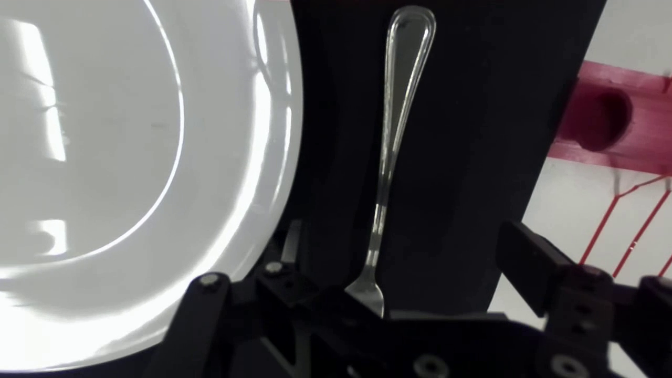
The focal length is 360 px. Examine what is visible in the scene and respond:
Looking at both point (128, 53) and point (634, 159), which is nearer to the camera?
point (128, 53)

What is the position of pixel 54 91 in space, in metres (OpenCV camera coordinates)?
(-0.102, -0.036, 0.134)

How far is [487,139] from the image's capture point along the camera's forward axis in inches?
6.41

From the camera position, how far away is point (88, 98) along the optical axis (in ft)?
0.444

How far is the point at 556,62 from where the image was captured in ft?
0.500

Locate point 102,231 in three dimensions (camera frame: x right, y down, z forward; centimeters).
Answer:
(-9.9, 1.8, 15.5)

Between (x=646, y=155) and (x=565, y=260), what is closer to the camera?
(x=565, y=260)

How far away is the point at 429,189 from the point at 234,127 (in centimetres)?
9.3

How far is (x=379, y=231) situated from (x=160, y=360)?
0.115m

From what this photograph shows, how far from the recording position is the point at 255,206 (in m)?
0.144

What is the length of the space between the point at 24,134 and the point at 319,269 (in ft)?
0.445

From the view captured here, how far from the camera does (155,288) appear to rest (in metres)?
0.159

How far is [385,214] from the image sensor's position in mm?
173

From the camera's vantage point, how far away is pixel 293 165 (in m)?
0.136

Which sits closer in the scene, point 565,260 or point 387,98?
point 565,260

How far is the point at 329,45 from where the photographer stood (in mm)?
142

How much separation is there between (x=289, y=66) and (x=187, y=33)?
0.127 feet

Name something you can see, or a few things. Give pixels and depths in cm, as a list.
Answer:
- white plate (231, 132): 13.8 cm
- silver fork (386, 168): 16.2 cm
- pink-red bar (646, 121): 14.3 cm
